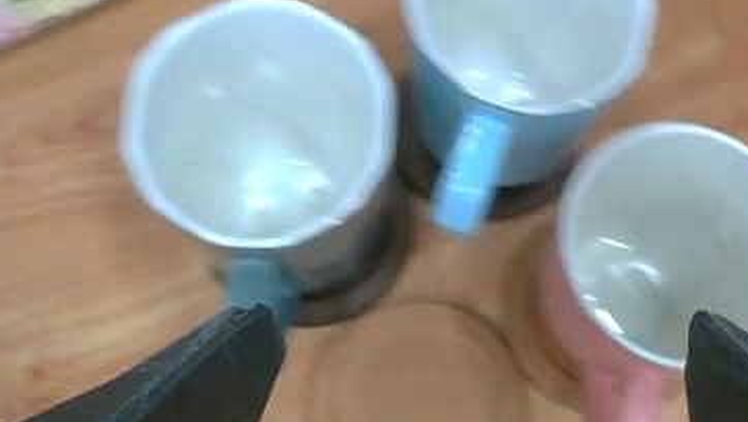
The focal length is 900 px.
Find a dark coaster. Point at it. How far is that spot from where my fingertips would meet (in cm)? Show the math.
Where the fingertips would meet: at (470, 329), depth ≈ 14.9 cm
Dark coaster: at (344, 298), depth ≈ 37.5 cm
Ahead = object depth - fingertip depth = 37.5 - 14.9 = 22.6 cm
Right of the fingertips ≈ -5.5 cm
Down from the fingertips ≈ 1.4 cm
Distance = √(ahead² + right² + down²) = √(22.6² + (-5.5)² + 1.4²) = 23.3 cm
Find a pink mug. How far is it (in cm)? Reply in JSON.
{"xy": [678, 226], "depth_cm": 34.1}
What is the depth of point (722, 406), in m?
0.13
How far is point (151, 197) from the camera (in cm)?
26.5
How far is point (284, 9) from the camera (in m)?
0.29
